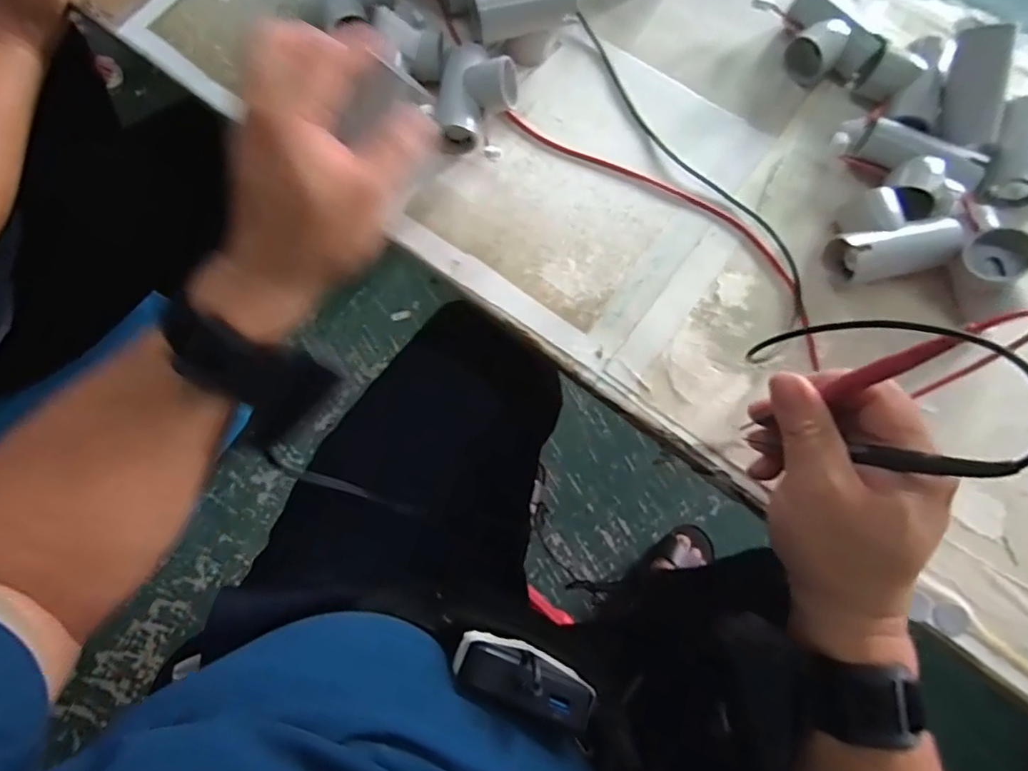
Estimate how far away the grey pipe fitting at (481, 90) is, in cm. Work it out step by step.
Edge pixels: (469, 43), (469, 150)
Physical size ≈ 7.9 cm
Apparent size = 150 - 43 = 107 px
Focal length ≈ 570 px
Distance = focal length × physical size / apparent size = 570 × 7.9 / 107 = 42.1 cm
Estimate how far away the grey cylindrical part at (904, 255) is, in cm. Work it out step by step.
Edge pixels: (825, 260), (966, 239)
Physical size ≈ 9.4 cm
Apparent size = √((966 - 825)² + (260 - 239)²) = 143 px
Distance = focal length × physical size / apparent size = 570 × 9.4 / 143 = 37.5 cm
